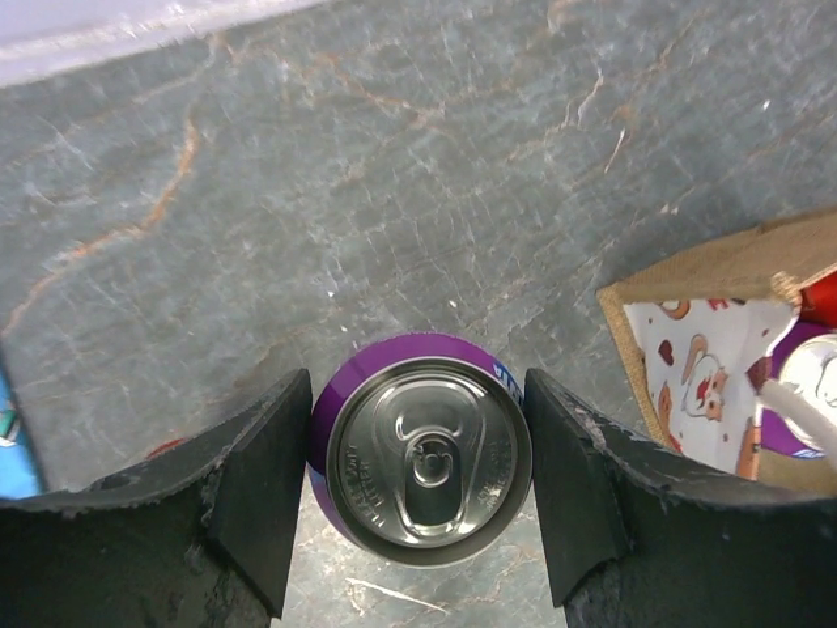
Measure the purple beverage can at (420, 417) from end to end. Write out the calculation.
Physical span ≈ 6.0 cm
Opposite edges: (420, 334), (420, 565)
Span in pixels = 565 - 334 = 231 px
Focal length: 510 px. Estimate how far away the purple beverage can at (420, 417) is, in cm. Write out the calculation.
Distance from the camera = focal length * physical span / span in pixels = 510 * 6.0 / 231 = 13.2 cm
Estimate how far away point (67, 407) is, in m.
0.314
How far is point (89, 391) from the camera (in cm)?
31.6
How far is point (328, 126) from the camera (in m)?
0.337
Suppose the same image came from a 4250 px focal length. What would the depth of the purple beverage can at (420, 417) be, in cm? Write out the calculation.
Distance from the camera = focal length * physical span / span in pixels = 4250 * 6.0 / 231 = 110.4 cm
